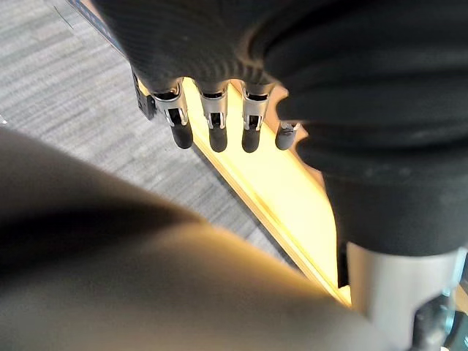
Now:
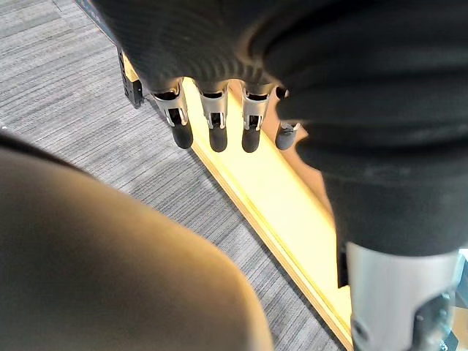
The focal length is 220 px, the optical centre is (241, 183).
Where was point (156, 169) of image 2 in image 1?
[172, 177]
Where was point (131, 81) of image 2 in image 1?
[145, 95]
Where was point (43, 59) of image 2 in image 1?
[58, 77]
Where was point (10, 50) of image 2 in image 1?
[26, 69]
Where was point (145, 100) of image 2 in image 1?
[158, 111]
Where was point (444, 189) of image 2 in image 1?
on the gripper
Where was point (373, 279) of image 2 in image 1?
on the gripper
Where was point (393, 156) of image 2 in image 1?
on the gripper
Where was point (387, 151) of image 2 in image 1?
on the gripper
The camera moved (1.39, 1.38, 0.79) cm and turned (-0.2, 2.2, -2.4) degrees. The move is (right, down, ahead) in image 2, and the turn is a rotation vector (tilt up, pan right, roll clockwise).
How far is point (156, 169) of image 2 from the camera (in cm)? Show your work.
In image 1: (172, 177)
Lens distortion: small
Without the rotation = (172, 177) rotated by (0.2, -2.2, 2.4) degrees = (163, 173)
Parallax in x = 163 - 156 = 7 px, too small to triangulate
Depth ≈ 58.7 cm
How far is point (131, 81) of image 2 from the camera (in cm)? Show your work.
In image 1: (145, 95)
Lens distortion: small
Without the rotation = (145, 95) rotated by (0.2, -2.2, 2.4) degrees = (139, 88)
Parallax in x = 139 - 131 = 8 px, too small to triangulate
Depth ≈ 59.1 cm
